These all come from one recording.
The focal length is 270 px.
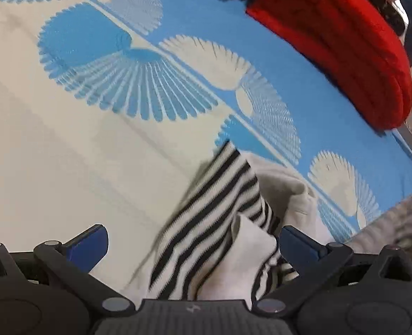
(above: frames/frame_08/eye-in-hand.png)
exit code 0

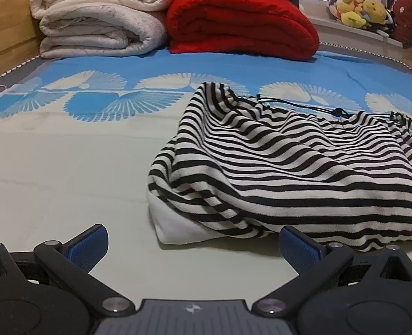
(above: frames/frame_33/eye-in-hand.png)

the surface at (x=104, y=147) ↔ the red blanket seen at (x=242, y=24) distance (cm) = 70.8
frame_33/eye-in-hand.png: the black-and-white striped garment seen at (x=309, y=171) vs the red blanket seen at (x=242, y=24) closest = black-and-white striped garment
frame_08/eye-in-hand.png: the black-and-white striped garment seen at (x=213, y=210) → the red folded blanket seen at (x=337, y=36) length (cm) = 59.3
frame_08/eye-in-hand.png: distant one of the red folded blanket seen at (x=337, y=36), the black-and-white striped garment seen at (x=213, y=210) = red folded blanket
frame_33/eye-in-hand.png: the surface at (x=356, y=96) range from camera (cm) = 65.4
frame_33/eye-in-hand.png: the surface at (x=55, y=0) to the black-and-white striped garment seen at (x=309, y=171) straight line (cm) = 116.2
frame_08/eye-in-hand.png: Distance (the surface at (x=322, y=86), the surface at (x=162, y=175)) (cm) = 53.1
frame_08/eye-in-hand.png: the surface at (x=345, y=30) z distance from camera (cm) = 53.1
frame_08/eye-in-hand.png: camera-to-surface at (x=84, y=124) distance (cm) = 24.2
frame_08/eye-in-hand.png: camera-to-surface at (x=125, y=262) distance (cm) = 20.3
